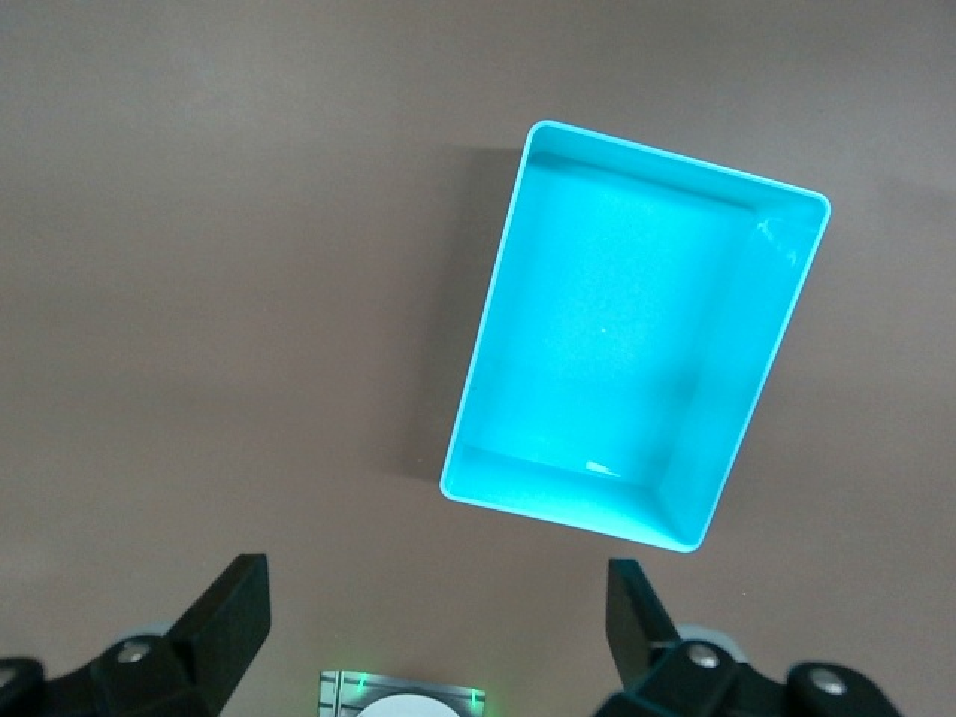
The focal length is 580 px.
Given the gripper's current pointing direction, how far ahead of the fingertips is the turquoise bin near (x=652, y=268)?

39.7 cm

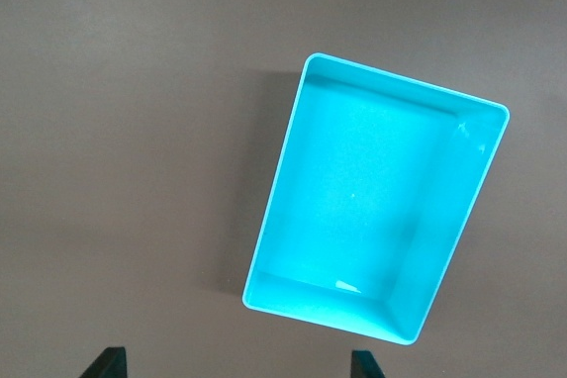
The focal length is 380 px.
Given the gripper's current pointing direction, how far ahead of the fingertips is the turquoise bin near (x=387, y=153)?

38.8 cm

